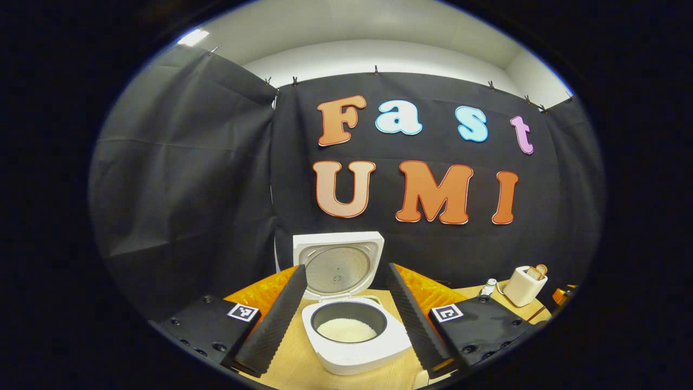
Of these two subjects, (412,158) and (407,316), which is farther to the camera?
(412,158)

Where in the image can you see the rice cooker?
[354,330]

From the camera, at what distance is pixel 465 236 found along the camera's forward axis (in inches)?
25.01

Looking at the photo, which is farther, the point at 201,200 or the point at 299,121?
the point at 299,121

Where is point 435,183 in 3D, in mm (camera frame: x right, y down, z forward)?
(395, -60, 686)

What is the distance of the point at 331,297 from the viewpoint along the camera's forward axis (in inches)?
15.91

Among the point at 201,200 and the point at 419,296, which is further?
the point at 201,200

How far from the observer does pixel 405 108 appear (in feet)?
2.37

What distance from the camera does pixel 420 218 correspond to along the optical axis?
0.70 metres

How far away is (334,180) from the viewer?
82.0cm

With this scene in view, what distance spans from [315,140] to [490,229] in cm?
102.8

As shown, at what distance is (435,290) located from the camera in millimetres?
89

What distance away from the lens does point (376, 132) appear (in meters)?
0.77

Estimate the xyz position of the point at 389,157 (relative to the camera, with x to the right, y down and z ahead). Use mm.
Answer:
(201, -196, 748)

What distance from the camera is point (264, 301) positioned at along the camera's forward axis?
3.17 inches

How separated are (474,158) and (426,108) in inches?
14.33

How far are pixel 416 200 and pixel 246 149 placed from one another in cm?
86.7

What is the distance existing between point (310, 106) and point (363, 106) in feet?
1.04
